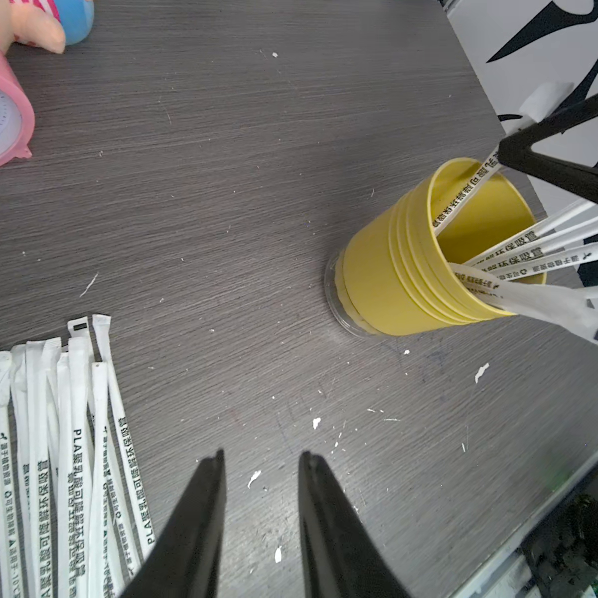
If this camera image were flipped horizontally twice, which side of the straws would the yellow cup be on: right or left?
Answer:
Left
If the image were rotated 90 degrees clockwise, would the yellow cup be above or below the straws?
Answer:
Above
